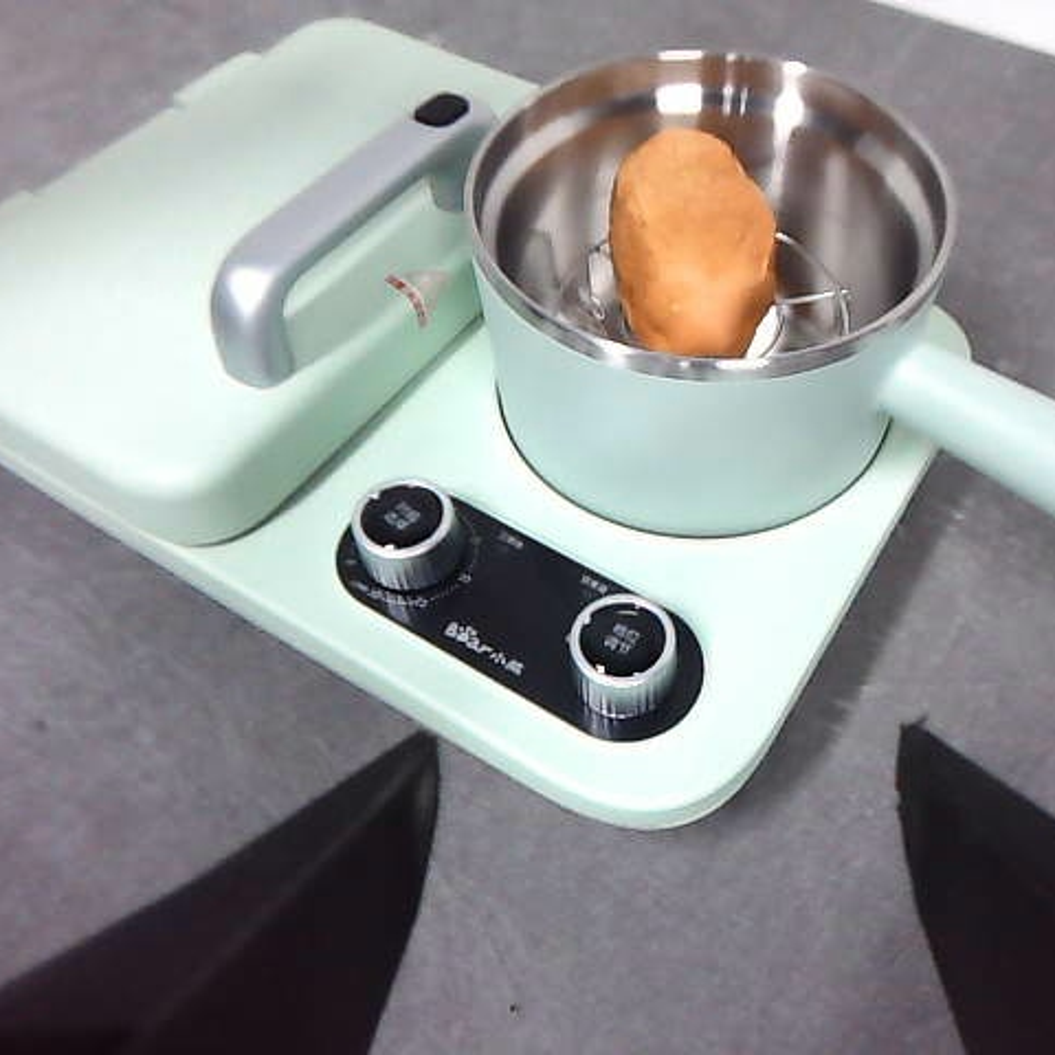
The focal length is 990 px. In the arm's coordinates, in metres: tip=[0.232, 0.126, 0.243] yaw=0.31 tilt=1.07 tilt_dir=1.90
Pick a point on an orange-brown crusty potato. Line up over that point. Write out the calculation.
Orange-brown crusty potato: pixel (693, 240)
Spot straight below the gripper: below the picture
Offset right in the picture ≈ 0.004 m
Offset up in the picture ≈ 0.210 m
Picture right, in the arm's axes = (cos(yaw), sin(yaw)) = (cos(0.31), sin(0.31)) = (0.952, 0.305)
Picture up, in the arm's axes = (-sin(yaw), cos(yaw)) = (-0.305, 0.952)
Move = offset right × picture right + offset up × picture up = 0.004 × (0.952, 0.305) + 0.210 × (-0.305, 0.952) = (-0.060, 0.201) m
Goal = tip + move = (0.232, 0.126) + (-0.060, 0.201) = (0.172, 0.327) m
Length of the move = √((-0.060)² + 0.201²) = 0.210 m
Lined up already (within 0.02 m)? 0.210 ≥ 0.02, so no
